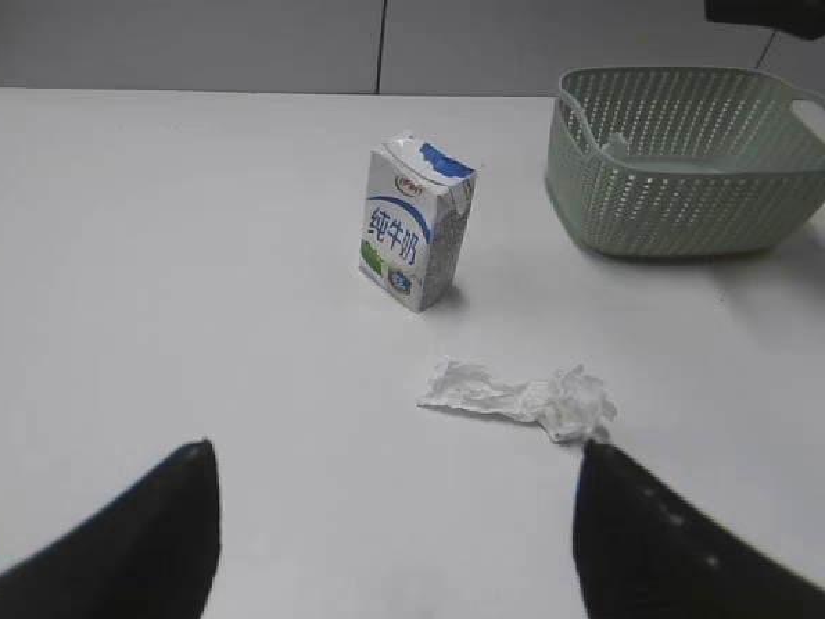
Do we move right or left to line up with the paper at column 570, row 403? Reply in plain English. With respect to the fingers, the paper at column 570, row 403 is located on the right.
